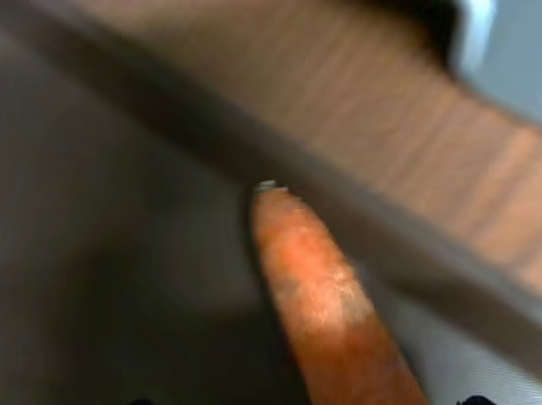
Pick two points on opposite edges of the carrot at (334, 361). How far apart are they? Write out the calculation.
Physical size ≈ 2.1 cm
Edges: (301, 374), (392, 340)
Apparent size = √((392 - 301)² + (374 - 340)²) = 97 px
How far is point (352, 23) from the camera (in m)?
0.13
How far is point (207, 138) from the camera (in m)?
0.12
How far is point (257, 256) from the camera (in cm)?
12.2
